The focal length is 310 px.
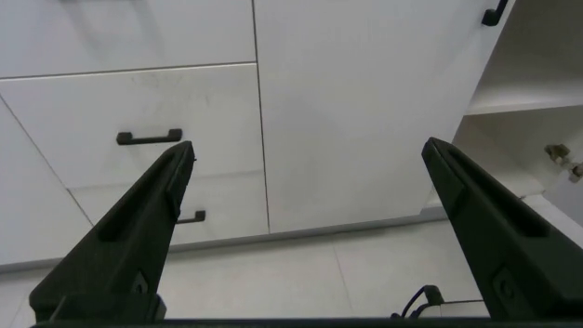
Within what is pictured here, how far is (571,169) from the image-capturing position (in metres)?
0.751

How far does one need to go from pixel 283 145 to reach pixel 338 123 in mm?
110

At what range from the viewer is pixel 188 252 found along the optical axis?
798 mm

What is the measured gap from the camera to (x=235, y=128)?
0.524 meters

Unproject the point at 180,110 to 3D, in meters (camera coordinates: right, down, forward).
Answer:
(-0.177, -0.086, 0.484)

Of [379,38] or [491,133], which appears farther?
[491,133]

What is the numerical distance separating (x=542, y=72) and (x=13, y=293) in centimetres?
136.8

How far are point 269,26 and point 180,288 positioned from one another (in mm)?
632

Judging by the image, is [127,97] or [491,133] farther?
[491,133]

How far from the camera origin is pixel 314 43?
0.451 meters

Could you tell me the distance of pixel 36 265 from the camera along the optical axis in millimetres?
747

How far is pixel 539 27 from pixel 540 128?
0.262 m

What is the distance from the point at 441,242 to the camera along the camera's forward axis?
83.5 cm

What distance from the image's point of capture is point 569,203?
2.531ft

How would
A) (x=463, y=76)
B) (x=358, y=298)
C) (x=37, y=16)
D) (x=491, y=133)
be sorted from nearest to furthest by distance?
1. (x=37, y=16)
2. (x=463, y=76)
3. (x=358, y=298)
4. (x=491, y=133)

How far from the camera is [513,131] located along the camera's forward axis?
88.0 cm

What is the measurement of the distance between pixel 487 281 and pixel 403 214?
71.9cm

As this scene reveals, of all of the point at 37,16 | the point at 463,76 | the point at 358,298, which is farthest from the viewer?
the point at 358,298

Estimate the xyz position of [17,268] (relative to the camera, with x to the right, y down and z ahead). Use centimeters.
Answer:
(-68.9, 26.4, 74.4)

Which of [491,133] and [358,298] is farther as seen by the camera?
[491,133]

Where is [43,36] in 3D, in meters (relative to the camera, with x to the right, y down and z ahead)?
(-0.327, -0.167, 0.394)

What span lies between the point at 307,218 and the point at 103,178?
0.428 m

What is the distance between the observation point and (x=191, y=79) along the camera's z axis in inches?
17.88
